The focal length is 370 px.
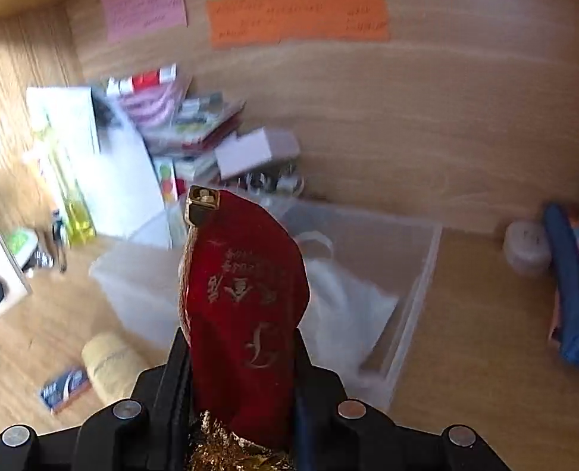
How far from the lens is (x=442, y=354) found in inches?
10.74

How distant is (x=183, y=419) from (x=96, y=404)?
0.782ft

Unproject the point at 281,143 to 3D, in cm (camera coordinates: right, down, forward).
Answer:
(-0.7, -10.1, 39.9)

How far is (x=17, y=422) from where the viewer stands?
22.3cm

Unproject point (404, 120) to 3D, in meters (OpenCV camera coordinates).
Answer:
(0.127, -0.123, 0.371)

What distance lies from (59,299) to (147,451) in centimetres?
38.0

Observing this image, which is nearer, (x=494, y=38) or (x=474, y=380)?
(x=474, y=380)

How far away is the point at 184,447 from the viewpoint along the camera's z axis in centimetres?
7.2

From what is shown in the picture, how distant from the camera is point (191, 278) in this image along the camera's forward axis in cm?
9.2

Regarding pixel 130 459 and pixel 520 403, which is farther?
pixel 520 403

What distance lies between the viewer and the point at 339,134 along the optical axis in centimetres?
41.0

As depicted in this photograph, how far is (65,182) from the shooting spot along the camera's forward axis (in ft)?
1.37

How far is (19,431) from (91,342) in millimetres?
250

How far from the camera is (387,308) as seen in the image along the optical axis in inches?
11.85

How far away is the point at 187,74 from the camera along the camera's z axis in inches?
17.18

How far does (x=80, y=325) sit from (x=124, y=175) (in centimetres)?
18.2

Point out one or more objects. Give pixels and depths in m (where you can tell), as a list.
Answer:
- white cloth bag [348,301]: 0.262 m
- small card [65,390]: 0.250 m
- clear plastic bin [396,271]
- cream bottle [116,367]: 0.252 m
- red drawstring pouch [241,295]: 0.093 m
